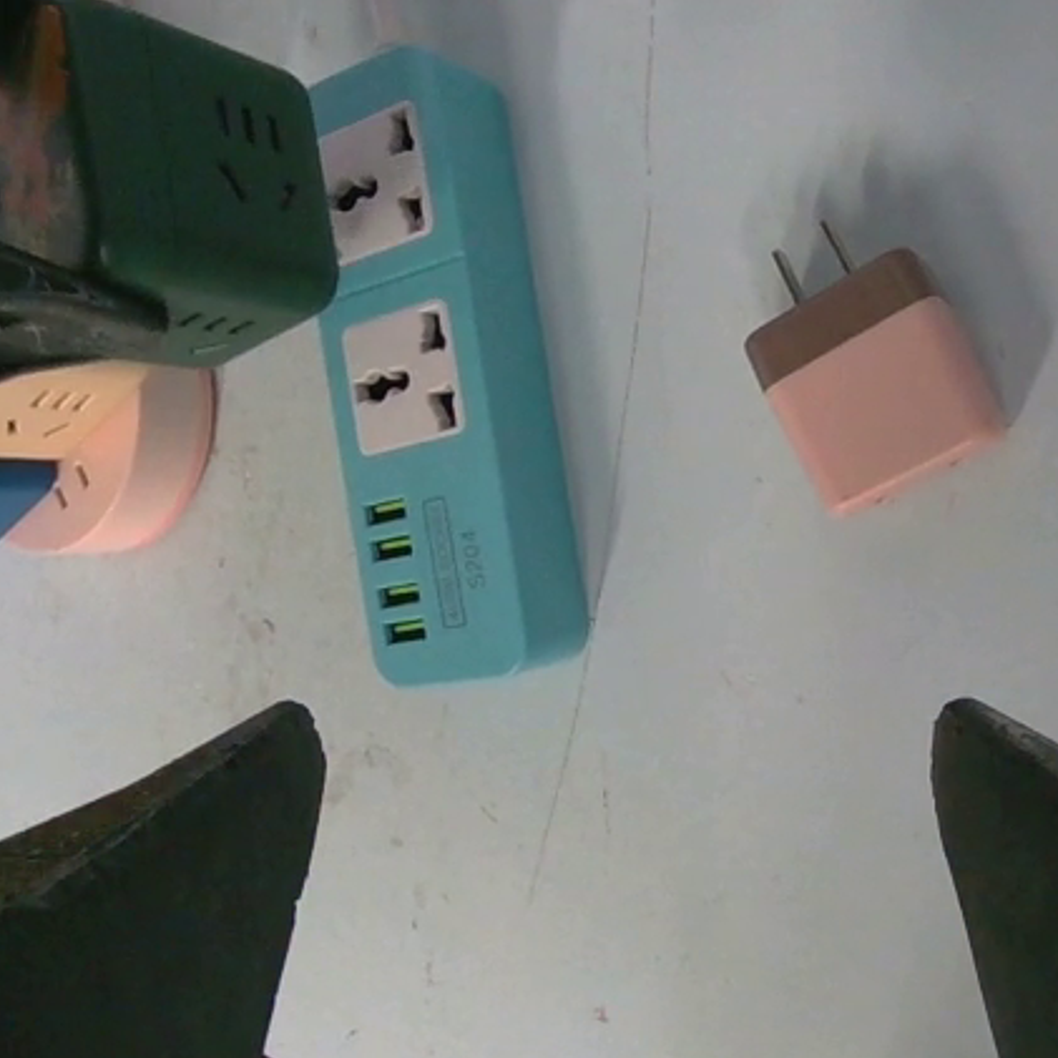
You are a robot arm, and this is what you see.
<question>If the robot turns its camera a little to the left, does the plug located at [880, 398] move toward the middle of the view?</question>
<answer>no</answer>
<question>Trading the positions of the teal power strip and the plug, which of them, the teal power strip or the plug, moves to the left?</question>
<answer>the plug</answer>
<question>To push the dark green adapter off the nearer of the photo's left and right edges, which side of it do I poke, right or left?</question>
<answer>right</answer>
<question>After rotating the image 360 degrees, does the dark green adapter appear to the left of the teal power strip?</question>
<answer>yes</answer>
